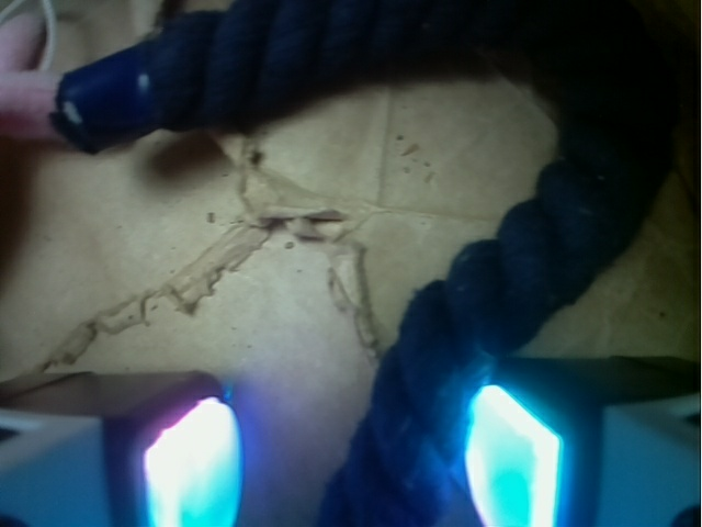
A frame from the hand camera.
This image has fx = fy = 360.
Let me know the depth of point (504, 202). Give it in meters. Maybe 0.07 m.
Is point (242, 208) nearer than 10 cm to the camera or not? yes
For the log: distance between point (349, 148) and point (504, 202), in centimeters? That's roughly 3 cm.
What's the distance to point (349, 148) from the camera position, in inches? Approximately 3 in.
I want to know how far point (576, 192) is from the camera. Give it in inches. Approximately 2 in.
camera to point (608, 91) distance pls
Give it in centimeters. About 6 cm from the camera.
